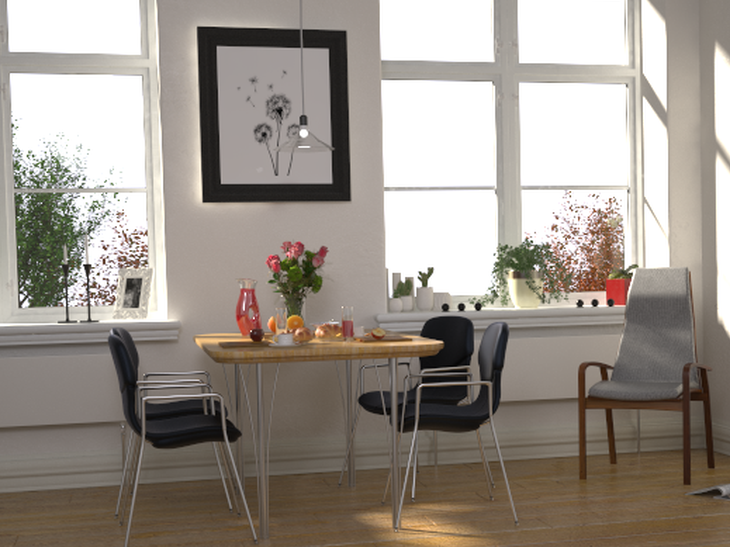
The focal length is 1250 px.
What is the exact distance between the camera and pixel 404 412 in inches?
207

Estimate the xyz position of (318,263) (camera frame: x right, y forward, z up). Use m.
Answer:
(-0.21, 5.77, 0.04)

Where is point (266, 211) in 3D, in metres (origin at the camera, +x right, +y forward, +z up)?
(-0.49, 6.36, 0.31)

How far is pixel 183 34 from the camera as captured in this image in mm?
6295

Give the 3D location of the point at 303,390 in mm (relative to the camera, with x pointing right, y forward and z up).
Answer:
(-314, 6398, -599)

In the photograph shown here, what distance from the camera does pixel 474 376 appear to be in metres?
6.47

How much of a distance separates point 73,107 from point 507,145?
232 centimetres

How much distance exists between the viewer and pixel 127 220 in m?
6.64

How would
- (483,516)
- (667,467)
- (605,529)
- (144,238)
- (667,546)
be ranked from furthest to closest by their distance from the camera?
(144,238)
(667,467)
(483,516)
(605,529)
(667,546)

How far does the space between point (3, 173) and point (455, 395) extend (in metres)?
2.57

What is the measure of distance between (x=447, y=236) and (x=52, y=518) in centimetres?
268

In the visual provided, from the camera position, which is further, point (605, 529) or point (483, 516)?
point (483, 516)

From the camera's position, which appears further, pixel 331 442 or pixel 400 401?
pixel 331 442

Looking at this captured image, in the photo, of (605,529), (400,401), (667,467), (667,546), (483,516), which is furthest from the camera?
(667,467)

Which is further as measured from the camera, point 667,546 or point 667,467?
point 667,467

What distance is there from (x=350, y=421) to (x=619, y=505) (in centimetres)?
137

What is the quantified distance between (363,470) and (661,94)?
2627 mm

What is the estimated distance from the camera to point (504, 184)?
6.97 metres

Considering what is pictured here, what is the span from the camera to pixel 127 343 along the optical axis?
18.7 ft

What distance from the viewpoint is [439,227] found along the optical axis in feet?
22.8

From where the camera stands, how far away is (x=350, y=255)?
6444 millimetres

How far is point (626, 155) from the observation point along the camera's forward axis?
23.5 feet

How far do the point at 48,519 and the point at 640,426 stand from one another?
3152mm
